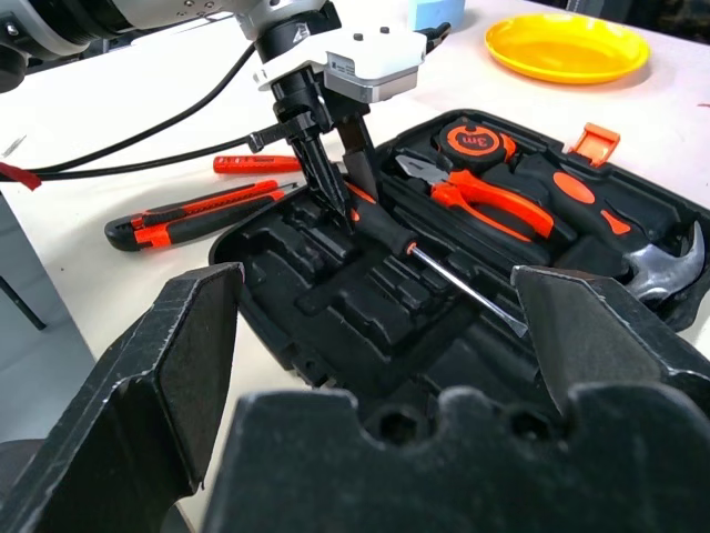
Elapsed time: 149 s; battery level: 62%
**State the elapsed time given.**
The elapsed time is 149 s.

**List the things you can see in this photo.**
In view are a black tool case, a screwdriver, pliers, a hammer, a tape measure, a utility knife, a yellow plate, a robot arm and gripper jaws on a white table.

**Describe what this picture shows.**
A robot arm's gripper reaches into an open black tool case holding orange and black hand tools on a white table, with dark gripper jaws in the foreground.

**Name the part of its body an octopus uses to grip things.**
An octopus grips things with the suckers on its arms.

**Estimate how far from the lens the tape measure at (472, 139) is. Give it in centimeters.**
about 36.4 centimetres

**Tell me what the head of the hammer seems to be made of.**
The hammer's head seems to be made of shiny metal.

